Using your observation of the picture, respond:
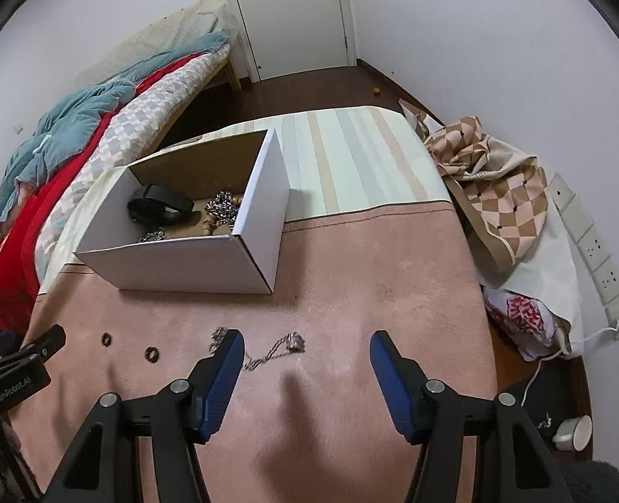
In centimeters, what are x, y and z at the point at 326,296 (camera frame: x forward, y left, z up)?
(18.1, -1.2, -3.1)

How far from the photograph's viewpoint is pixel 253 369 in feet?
0.514

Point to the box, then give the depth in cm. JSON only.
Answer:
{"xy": [183, 265], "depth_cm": 16.0}

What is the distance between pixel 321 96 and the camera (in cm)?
144.6

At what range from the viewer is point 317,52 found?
1721mm

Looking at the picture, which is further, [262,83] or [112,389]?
[262,83]

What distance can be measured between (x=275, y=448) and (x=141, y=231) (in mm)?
256

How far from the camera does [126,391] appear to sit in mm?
152

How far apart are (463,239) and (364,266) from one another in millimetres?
92

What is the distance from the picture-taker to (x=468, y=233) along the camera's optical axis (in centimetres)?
58.0

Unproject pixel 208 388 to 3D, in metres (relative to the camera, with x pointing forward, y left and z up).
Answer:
(0.068, 0.031, -0.042)

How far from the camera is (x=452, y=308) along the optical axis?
0.526ft

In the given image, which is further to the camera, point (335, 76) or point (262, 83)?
point (262, 83)

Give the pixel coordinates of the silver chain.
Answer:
(271, 351)

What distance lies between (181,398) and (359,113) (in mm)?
359

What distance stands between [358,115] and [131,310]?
35.2 cm

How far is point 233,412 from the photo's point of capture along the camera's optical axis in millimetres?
140

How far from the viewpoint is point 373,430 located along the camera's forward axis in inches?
4.86

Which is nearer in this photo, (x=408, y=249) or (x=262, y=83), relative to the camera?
(x=408, y=249)
